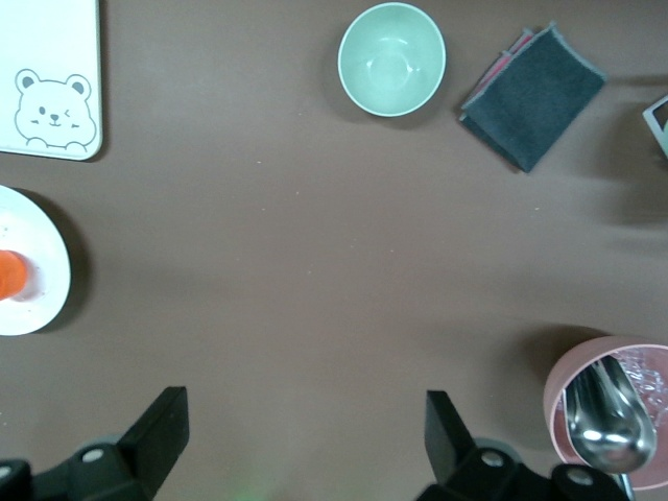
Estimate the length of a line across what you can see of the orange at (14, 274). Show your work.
Physical size ~ 6.2 cm
Endpoints: (14, 253), (14, 295)
Apparent size = 295 - 253 = 42 px
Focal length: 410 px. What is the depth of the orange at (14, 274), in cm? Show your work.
Distance = focal length * physical size / apparent size = 410 * 6.2 / 42 = 60.5 cm
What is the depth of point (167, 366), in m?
0.622
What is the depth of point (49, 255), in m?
0.583
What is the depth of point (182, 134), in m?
0.545
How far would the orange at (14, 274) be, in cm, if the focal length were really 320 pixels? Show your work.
Distance = focal length * physical size / apparent size = 320 * 6.2 / 42 = 47.2 cm
